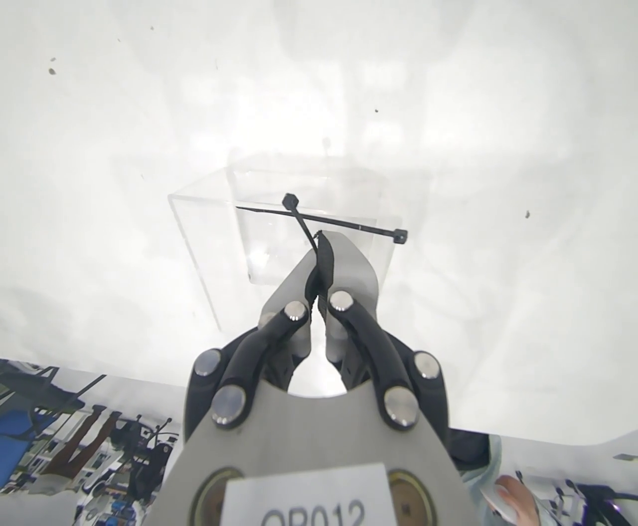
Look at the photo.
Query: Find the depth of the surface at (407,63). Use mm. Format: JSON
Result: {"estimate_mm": 88}
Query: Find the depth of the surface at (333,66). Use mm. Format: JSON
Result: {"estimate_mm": 91}
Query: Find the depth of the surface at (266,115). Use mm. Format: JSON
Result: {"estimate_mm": 105}
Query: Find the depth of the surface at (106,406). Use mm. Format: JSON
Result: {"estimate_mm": 2652}
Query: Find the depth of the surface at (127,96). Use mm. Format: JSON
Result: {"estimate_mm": 106}
